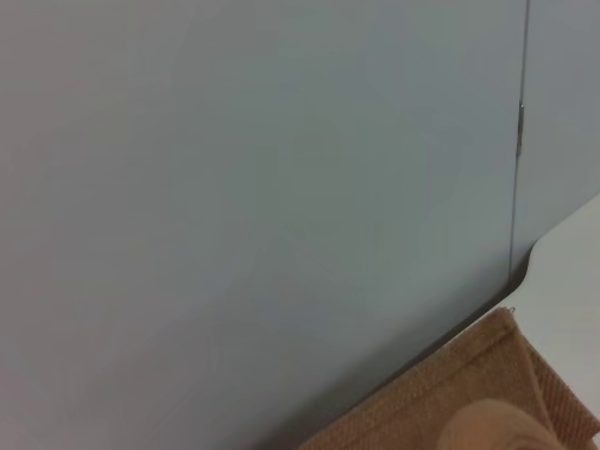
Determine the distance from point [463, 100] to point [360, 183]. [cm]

8.8

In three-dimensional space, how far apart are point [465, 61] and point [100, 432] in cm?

29.8

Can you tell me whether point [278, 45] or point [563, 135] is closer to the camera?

point [278, 45]

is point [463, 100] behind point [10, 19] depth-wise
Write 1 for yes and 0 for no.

1

